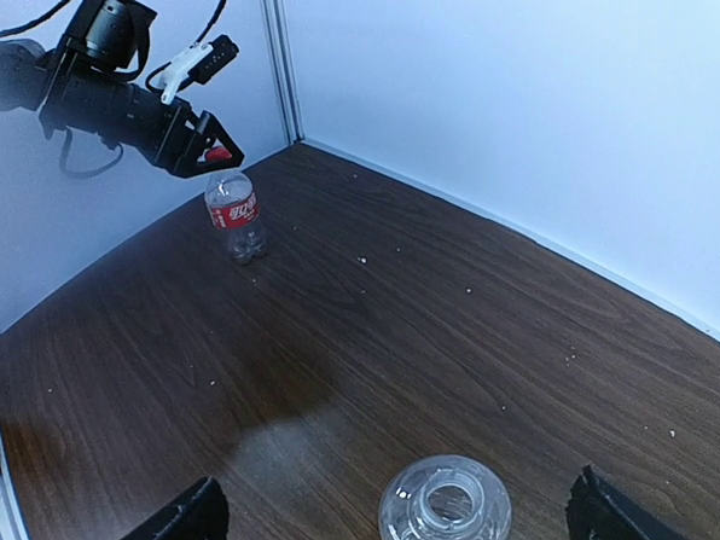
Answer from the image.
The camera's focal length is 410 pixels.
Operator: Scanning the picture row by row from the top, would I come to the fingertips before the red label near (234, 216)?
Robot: No
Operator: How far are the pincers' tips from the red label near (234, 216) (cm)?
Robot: About 44.2 cm
